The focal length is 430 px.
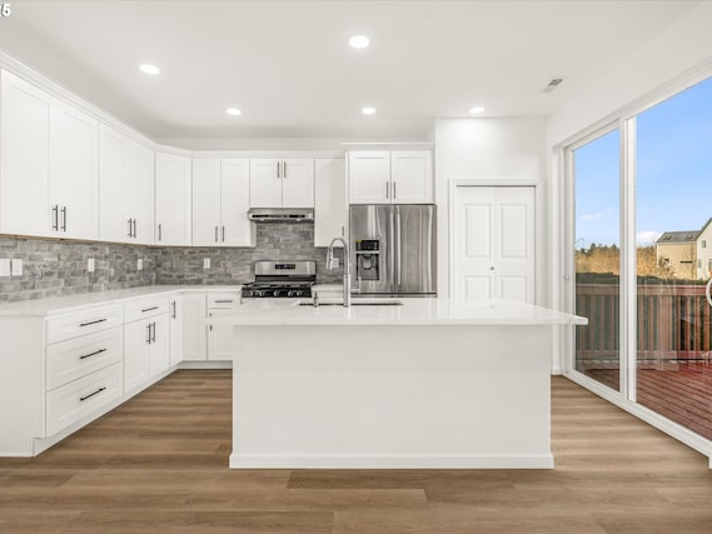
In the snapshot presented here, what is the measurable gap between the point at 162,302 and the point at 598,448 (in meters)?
3.87

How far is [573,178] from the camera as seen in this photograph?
4354 mm

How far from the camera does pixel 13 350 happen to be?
8.58 feet

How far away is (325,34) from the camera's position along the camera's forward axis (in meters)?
2.93

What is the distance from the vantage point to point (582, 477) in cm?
237

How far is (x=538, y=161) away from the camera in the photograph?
4638 mm

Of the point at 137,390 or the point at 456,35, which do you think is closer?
the point at 456,35

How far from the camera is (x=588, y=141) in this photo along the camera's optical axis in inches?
160

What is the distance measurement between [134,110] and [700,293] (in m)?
5.05

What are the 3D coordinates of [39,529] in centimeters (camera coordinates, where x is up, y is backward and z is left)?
(-117, -192, 141)

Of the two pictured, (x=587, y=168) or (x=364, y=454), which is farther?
(x=587, y=168)

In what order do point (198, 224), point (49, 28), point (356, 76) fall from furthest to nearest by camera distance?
point (198, 224), point (356, 76), point (49, 28)

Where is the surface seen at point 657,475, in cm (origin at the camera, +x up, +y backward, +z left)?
(-115, -239, -166)

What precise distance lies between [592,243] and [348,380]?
2.83 m

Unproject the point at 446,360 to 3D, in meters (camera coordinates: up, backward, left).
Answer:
(-0.53, -2.45, -0.51)

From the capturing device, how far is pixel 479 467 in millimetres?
2449

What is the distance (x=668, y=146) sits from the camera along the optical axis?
3.03 m

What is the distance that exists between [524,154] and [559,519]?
3.66 m

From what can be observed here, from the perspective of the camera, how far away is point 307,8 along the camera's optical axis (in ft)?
8.62

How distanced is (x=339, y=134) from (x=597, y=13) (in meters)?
3.00

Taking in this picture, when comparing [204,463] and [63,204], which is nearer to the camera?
[204,463]

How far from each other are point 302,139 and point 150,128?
173cm

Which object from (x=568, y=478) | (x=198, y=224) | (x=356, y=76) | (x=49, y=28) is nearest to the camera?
(x=568, y=478)
